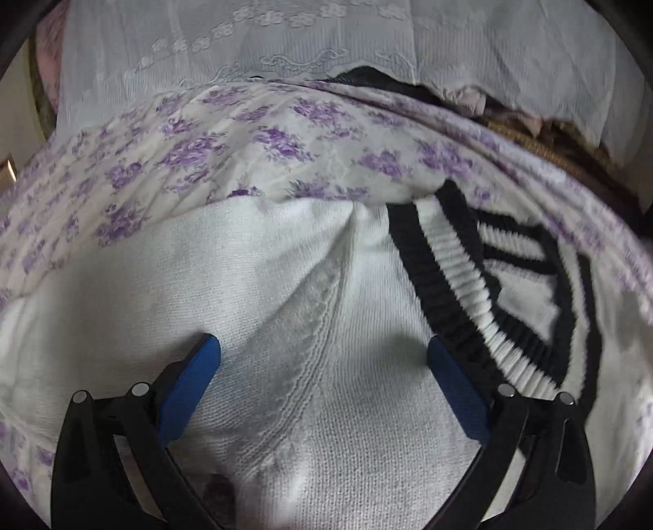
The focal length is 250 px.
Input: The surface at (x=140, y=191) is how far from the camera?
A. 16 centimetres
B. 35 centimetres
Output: A
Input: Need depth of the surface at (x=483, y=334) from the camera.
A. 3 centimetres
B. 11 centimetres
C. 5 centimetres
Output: B
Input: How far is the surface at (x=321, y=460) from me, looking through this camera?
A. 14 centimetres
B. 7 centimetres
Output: B
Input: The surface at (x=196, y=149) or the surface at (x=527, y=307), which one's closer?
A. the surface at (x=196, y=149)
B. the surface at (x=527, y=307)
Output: B
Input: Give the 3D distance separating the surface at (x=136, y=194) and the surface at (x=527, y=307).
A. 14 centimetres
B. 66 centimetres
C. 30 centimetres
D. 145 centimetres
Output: C
